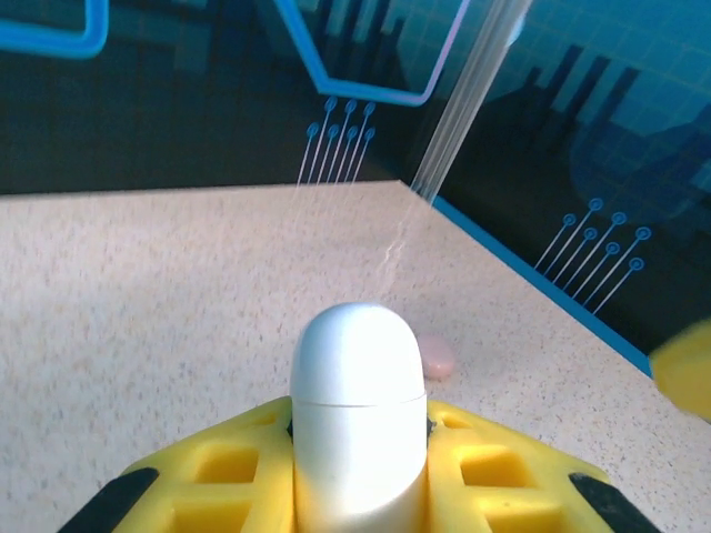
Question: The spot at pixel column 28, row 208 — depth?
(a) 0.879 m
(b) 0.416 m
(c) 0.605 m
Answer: (b) 0.416 m

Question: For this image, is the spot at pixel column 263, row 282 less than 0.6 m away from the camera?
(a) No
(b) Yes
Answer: (b) Yes

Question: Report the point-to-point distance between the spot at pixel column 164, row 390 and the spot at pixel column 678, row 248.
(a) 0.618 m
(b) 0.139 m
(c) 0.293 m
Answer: (a) 0.618 m

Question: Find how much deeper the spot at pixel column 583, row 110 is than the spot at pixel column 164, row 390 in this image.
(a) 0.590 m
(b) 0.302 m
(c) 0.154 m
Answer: (b) 0.302 m

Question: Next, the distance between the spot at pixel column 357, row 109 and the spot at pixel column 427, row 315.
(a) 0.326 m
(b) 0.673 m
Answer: (a) 0.326 m

